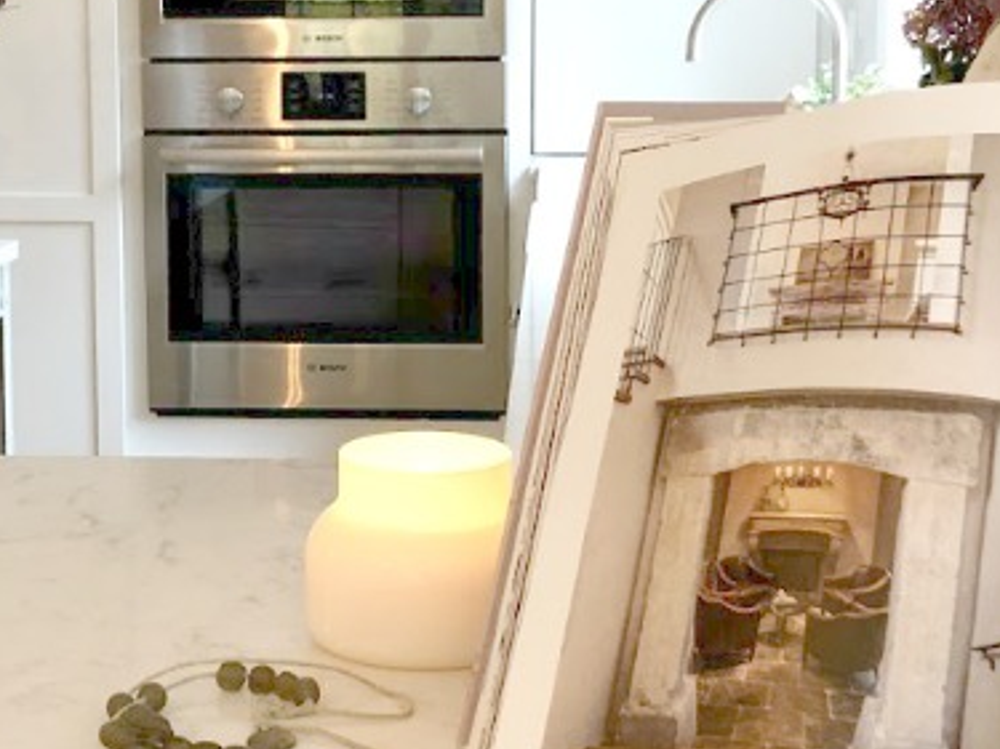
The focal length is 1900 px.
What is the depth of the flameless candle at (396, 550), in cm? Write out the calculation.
Edges: (408, 429), (408, 671)
Actual span ~ 9.1 cm
Span in pixels = 671 - 429 = 242 px
Depth = focal length * actual span / span in pixels = 1900 * 9.1 / 242 = 71.4 cm
